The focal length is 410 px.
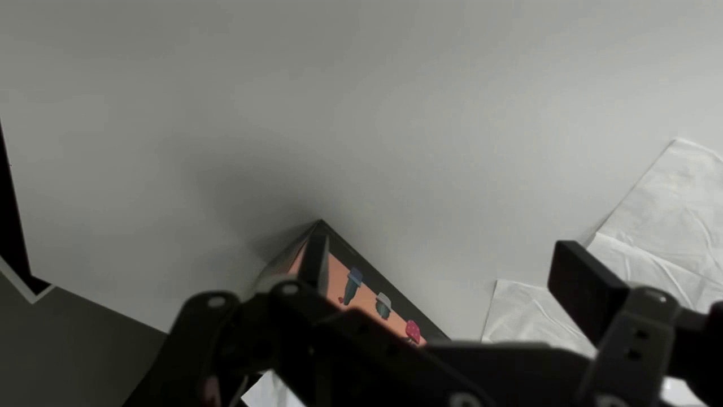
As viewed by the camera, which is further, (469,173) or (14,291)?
(14,291)

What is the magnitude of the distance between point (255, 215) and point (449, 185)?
235 millimetres

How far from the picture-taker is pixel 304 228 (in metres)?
0.496

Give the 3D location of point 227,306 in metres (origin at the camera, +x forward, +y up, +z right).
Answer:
(0.106, -0.026, -0.035)

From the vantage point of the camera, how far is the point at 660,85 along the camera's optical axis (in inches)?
13.09

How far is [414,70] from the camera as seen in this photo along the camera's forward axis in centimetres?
37.1

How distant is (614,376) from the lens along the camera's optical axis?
76 millimetres

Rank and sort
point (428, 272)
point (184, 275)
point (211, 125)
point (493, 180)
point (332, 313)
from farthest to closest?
point (184, 275), point (428, 272), point (211, 125), point (493, 180), point (332, 313)

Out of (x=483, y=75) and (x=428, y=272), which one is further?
(x=428, y=272)

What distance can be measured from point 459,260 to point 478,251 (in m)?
0.025

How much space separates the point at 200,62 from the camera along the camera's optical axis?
1.361 ft

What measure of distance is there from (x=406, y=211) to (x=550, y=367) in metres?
0.363

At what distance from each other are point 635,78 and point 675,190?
0.376 feet

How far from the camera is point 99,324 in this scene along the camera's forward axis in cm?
152.1

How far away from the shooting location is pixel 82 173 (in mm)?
532

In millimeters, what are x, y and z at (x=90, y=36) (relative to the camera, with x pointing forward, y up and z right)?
(428, 174, -282)

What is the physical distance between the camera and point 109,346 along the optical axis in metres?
1.527

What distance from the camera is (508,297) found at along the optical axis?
481 mm

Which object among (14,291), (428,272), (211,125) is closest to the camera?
(211,125)

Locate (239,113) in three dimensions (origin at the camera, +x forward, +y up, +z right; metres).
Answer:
(0.435, 0.096, -0.131)

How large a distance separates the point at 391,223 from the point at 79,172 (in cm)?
40.6

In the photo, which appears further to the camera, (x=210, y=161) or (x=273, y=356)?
(x=210, y=161)

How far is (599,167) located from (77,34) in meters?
0.534
